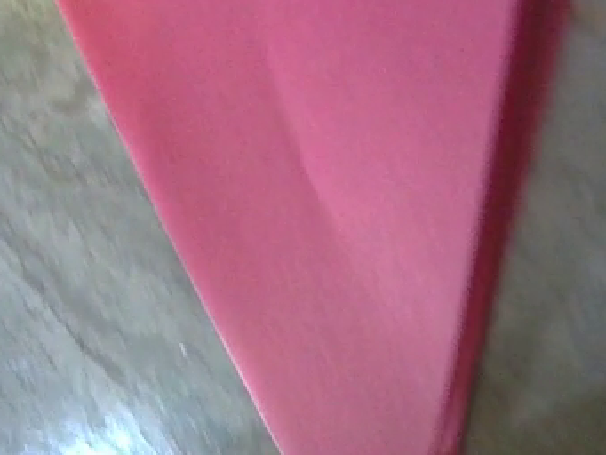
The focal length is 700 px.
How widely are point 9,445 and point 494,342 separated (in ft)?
0.436

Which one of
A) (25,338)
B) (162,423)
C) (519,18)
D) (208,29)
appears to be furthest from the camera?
(25,338)

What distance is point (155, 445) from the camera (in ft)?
0.379

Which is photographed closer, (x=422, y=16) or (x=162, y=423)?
(x=422, y=16)

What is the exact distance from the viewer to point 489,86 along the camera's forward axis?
0.064 meters

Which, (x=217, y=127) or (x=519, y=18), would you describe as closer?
(x=519, y=18)

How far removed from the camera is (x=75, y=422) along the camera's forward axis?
0.438ft

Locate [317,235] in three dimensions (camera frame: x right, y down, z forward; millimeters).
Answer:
(2, 1, 81)

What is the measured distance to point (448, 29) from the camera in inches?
2.56

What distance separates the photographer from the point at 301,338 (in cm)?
8.6

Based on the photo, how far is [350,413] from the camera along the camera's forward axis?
0.082 meters

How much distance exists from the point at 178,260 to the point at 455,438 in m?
0.048

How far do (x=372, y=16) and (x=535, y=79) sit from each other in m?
0.018

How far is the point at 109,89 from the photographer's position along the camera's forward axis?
0.337ft

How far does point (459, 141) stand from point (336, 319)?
0.026m

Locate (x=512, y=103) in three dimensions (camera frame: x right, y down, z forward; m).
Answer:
(0.019, -0.011, 0.063)

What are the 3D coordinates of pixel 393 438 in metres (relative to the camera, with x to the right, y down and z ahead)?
(0.010, 0.024, 0.078)

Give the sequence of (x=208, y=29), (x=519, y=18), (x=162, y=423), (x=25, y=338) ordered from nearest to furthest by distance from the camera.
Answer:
(x=519, y=18) → (x=208, y=29) → (x=162, y=423) → (x=25, y=338)

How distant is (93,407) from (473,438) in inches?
3.16

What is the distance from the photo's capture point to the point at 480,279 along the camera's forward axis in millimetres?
68

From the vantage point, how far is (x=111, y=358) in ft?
0.391

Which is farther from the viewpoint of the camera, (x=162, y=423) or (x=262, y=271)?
(x=162, y=423)

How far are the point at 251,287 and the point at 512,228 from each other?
0.122ft
